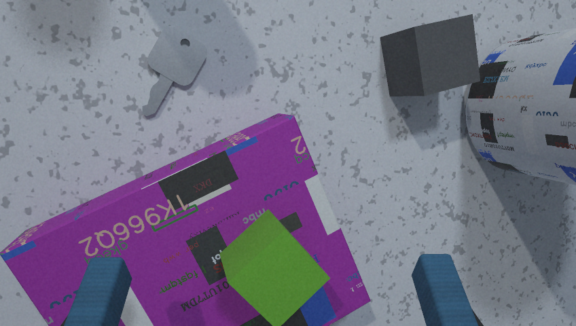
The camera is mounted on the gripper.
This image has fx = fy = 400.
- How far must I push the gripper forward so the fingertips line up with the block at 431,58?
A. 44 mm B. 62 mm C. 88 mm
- C
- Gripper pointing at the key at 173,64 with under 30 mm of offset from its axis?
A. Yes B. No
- B
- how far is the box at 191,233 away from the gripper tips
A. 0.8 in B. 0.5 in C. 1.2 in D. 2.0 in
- D
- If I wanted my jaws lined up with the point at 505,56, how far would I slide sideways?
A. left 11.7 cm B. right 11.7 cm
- B
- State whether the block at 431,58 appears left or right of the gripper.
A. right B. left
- A
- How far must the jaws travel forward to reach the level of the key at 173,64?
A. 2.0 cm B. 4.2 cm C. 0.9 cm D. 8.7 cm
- D
